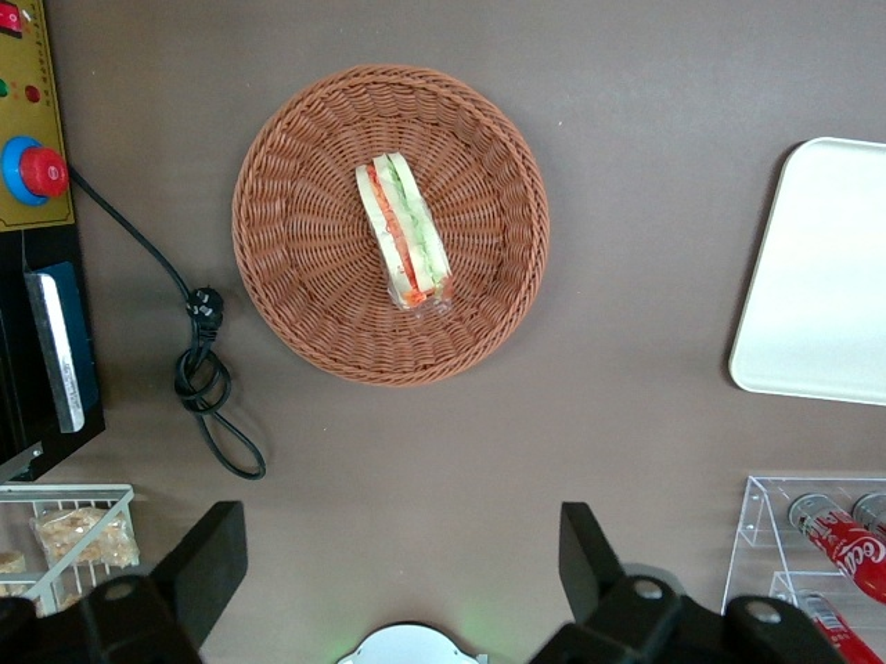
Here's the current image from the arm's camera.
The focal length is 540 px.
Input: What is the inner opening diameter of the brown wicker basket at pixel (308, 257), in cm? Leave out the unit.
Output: 27
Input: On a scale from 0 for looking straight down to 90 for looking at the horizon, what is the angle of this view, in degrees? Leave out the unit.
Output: 16
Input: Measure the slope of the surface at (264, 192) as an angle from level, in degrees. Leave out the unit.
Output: 60
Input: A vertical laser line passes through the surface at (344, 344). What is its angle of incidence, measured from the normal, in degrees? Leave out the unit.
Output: 54
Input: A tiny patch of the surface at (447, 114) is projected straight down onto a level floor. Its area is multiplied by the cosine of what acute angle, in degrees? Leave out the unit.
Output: 63
